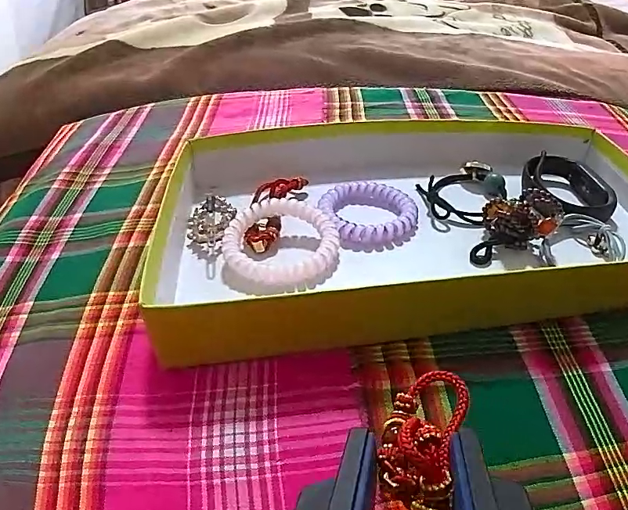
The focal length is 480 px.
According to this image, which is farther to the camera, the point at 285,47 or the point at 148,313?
the point at 285,47

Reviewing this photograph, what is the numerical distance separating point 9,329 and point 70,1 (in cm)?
260.6

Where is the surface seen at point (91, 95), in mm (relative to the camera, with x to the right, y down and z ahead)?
(-361, -256, 678)

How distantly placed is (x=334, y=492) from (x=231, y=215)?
0.653 ft

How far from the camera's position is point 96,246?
0.260 m

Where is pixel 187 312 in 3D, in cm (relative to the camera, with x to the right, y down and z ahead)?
(-4.6, 1.9, 16.8)

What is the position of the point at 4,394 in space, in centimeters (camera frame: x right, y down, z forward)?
(-14.4, 5.5, 17.8)

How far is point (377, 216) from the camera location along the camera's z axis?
262mm

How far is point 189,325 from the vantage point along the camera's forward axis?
172mm

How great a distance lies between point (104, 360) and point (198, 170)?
138mm

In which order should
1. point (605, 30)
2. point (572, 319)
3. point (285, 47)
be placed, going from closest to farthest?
point (572, 319) < point (285, 47) < point (605, 30)

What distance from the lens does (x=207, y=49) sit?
0.752 metres

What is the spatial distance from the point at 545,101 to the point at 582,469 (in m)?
0.400

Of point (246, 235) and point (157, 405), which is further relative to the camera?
point (246, 235)

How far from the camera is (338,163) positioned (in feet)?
0.983

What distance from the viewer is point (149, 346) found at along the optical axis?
0.197 m

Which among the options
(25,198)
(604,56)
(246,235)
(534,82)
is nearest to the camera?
(246,235)

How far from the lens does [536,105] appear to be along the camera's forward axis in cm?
41.9

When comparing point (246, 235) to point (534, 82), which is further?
point (534, 82)

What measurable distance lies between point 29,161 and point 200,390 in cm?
69.5

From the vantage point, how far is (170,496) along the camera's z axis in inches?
5.66

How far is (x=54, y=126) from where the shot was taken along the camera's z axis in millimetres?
669

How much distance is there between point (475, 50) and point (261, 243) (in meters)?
0.759
